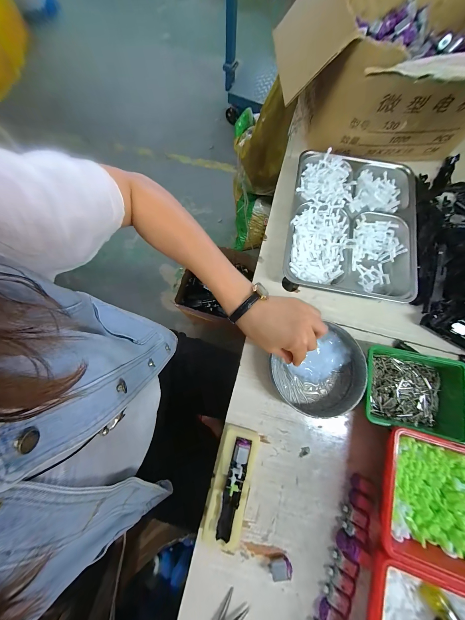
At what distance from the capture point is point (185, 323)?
107.0cm

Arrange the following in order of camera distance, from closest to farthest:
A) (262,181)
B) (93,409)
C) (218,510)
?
(93,409) → (218,510) → (262,181)

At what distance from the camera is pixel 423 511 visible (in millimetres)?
278

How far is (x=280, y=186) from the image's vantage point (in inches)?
17.13

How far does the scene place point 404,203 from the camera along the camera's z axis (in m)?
0.403

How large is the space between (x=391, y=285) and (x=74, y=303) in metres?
0.484

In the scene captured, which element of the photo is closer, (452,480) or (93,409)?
(93,409)

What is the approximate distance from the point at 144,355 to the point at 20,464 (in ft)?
0.644

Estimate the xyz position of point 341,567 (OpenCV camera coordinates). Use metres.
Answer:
(0.144, 0.339, 0.279)

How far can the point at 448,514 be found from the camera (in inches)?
10.83

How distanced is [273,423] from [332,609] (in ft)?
0.728

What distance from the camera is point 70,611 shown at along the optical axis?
1.989ft

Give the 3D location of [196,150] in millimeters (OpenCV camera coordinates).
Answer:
(-224, -1007, 1336)

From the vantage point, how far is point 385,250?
388mm

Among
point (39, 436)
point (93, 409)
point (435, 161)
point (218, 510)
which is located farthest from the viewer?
point (435, 161)

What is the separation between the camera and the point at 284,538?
0.296 meters

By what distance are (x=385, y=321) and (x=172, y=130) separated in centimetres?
158.5

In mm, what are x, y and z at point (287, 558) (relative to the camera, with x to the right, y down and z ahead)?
(75, 337, 287)

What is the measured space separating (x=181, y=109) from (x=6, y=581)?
1.806m

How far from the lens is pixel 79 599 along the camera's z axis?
24.57 inches

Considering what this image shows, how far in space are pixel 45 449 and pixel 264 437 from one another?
0.265 m

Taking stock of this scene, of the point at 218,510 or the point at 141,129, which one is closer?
the point at 218,510
